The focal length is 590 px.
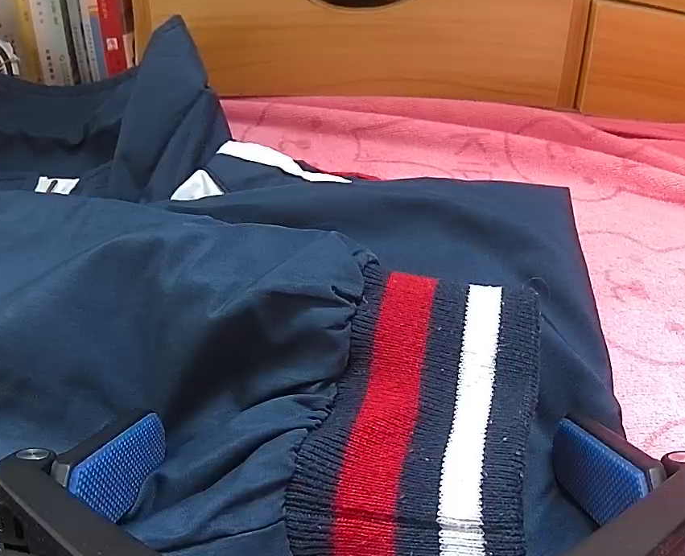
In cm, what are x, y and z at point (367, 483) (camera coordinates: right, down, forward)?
(0.5, 4.1, 11.7)

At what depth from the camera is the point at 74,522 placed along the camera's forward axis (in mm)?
69

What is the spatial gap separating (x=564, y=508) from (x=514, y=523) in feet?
0.047

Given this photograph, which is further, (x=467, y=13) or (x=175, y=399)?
(x=467, y=13)

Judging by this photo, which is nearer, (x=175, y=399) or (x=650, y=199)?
(x=175, y=399)

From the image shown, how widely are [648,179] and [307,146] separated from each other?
0.541 feet

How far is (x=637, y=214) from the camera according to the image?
24.4 cm

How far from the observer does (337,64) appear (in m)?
0.309

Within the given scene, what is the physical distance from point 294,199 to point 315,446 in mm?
88

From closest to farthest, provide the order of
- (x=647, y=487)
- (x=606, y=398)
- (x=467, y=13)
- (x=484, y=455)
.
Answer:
(x=647, y=487) → (x=484, y=455) → (x=606, y=398) → (x=467, y=13)

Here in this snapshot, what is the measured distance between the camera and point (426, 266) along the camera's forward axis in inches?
6.58

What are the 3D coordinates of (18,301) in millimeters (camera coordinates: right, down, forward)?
(-93, 7, 156)

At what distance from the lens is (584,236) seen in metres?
0.231

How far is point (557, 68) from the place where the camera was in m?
0.302

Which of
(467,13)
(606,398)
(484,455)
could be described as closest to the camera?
(484,455)

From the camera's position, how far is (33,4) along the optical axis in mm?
330

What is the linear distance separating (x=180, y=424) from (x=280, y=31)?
0.235 m

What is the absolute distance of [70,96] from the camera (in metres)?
0.285

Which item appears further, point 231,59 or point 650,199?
point 231,59

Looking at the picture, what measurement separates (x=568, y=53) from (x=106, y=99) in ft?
0.803

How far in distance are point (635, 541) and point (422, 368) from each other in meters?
0.073

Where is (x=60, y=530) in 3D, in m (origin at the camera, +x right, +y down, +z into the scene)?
(-0.037, 0.033, 0.067)

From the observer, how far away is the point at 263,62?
0.310 meters
